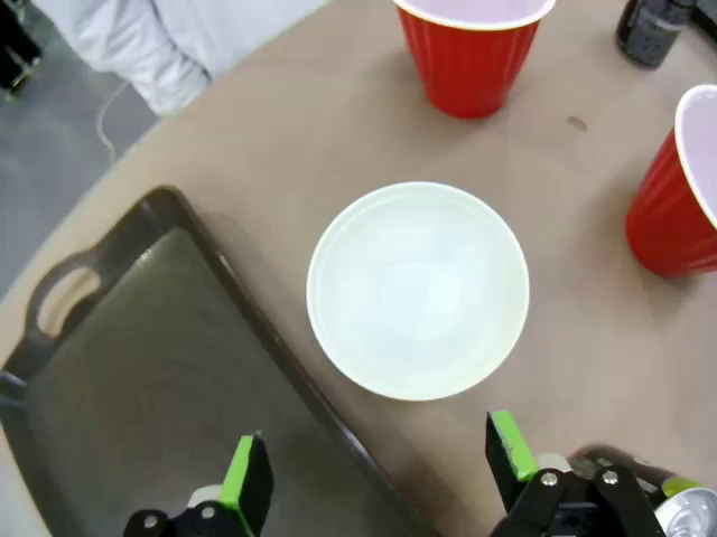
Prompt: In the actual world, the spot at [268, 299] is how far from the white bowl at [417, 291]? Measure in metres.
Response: approximately 0.104 m

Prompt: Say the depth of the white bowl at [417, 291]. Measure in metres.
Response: approximately 0.206 m

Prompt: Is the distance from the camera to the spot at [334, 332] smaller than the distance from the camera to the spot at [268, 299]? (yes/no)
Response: yes

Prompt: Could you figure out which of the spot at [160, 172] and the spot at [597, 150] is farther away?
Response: the spot at [160, 172]

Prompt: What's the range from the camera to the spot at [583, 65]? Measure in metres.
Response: approximately 0.261 m

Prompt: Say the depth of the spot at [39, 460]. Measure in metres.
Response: approximately 0.257 m

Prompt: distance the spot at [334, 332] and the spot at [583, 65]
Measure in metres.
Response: approximately 0.282 m

